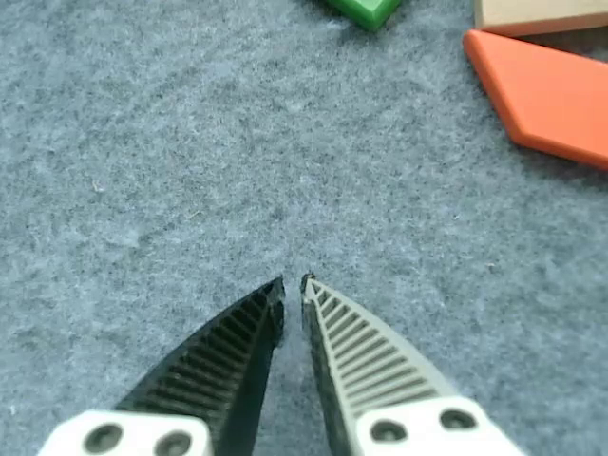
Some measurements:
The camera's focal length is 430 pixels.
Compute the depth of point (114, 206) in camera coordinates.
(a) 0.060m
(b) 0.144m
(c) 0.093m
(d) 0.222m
b

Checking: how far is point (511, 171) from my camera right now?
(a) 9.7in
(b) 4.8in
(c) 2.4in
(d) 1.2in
b

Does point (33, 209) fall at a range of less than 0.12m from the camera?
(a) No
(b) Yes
a

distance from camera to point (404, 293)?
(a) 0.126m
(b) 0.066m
a

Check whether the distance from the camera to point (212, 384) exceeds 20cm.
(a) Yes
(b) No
b

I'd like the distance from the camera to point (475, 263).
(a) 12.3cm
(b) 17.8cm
a

